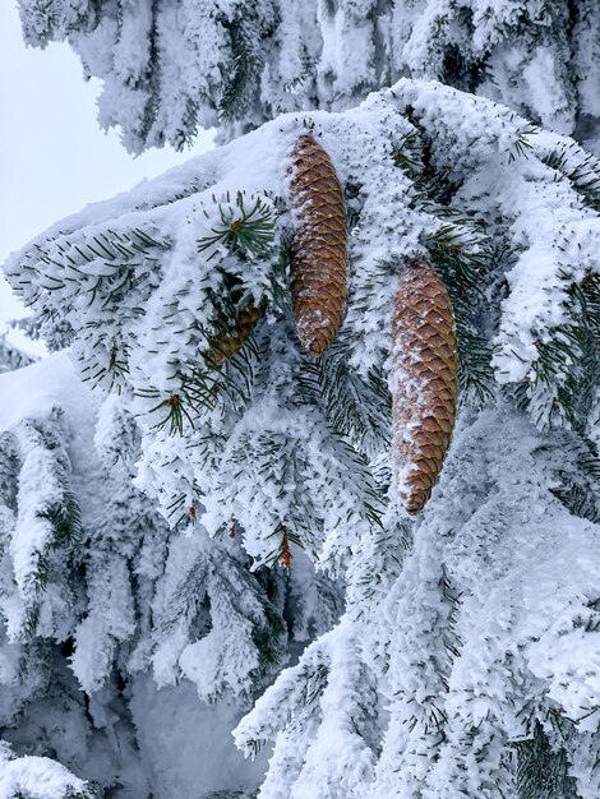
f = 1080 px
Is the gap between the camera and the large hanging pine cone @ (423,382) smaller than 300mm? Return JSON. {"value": false}
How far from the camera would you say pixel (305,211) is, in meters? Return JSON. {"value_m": 0.622}
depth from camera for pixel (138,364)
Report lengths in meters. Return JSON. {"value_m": 0.563}
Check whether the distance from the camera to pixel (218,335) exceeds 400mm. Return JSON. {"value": true}
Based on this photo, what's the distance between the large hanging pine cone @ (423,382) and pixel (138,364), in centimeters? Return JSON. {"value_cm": 15.2}
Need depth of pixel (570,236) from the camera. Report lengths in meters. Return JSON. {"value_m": 0.620}
